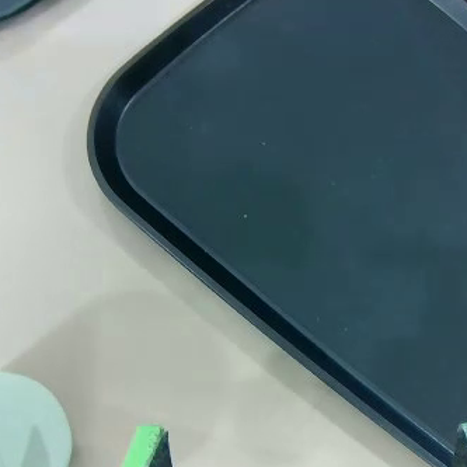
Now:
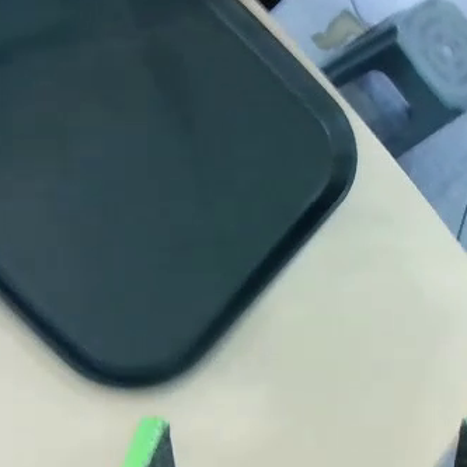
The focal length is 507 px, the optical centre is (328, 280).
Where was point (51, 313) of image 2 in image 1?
[414, 414]
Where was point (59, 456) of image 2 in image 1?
out of view
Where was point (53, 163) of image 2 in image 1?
[398, 245]
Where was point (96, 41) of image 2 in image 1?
[410, 106]
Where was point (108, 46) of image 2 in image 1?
[425, 113]
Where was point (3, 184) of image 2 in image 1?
[345, 272]
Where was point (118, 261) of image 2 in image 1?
out of view
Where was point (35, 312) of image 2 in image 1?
[399, 414]
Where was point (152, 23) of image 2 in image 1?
[459, 86]
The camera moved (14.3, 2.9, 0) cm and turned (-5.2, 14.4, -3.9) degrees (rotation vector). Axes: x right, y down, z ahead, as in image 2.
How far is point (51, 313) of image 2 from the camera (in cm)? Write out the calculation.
In image 1: (414, 414)
Lens distortion: too large to triangulate
Depth by eye ≈ 27.8 cm
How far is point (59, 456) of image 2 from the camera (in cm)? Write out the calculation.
In image 1: out of view, so can't triangulate
Depth by eye ≈ 27.8 cm
